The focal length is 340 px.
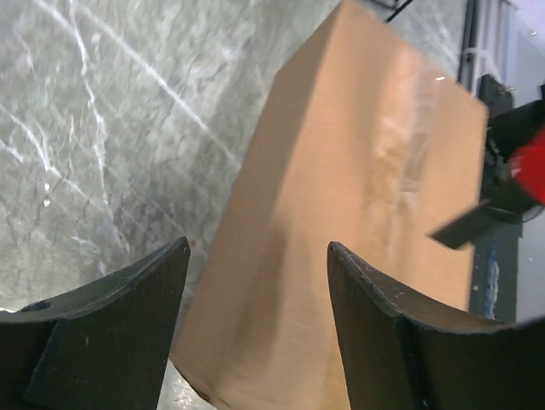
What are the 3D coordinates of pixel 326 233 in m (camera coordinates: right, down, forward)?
(0.030, 0.016, 0.192)

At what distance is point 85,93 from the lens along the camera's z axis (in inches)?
9.68

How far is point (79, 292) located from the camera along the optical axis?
86mm

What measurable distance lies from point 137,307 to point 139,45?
0.25 metres

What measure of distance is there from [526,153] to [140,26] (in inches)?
11.10

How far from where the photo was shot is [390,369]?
71 millimetres

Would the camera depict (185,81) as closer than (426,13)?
Yes

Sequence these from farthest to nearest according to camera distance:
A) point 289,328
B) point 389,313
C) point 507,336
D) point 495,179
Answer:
point 495,179
point 289,328
point 389,313
point 507,336

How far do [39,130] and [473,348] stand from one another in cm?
27.1

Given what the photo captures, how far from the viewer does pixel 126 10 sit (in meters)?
0.27

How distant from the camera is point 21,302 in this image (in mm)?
206

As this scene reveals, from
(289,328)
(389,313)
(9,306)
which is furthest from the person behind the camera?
(9,306)

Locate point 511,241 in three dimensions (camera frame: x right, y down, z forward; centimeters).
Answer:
(31.9, 4.9, 44.7)

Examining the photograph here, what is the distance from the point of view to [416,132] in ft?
0.80

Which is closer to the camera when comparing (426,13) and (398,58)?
(398,58)

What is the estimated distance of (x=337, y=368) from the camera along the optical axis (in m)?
0.18

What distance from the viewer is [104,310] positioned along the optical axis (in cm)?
7.6

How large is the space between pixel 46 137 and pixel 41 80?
1.65 inches

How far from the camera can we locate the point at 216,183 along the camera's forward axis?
27.9 cm

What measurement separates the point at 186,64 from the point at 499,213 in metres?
0.25

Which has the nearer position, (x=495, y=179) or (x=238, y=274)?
(x=238, y=274)

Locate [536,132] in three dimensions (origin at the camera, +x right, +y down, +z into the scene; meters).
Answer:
(0.320, -0.087, 0.408)

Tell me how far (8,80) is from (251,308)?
0.22 meters
